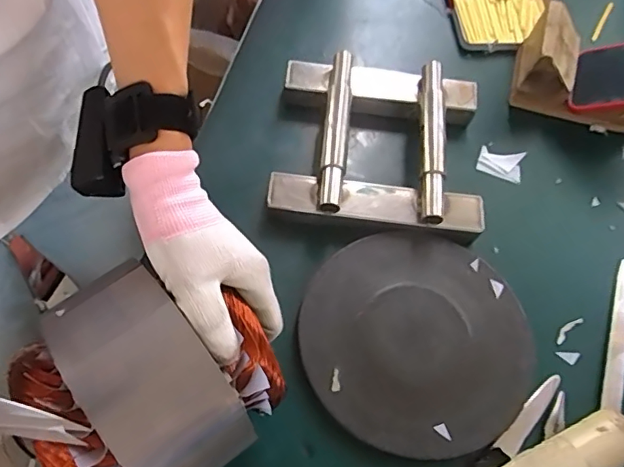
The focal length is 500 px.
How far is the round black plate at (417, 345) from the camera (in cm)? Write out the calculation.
Edge pixels: (297, 345), (534, 346)
Physical size ≈ 20.4 cm
Size in pixels = √((534 − 297)² + (346 − 345)²) = 237 px
Depth = focal length × physical size ÷ size in pixels = 500 × 20.4 ÷ 237 = 43.0 cm
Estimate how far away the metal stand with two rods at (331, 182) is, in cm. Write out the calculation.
Edge pixels: (266, 200), (482, 200)
Physical size ≈ 21.2 cm
Size in pixels = 482 − 266 = 216 px
Depth = focal length × physical size ÷ size in pixels = 500 × 21.2 ÷ 216 = 49.1 cm
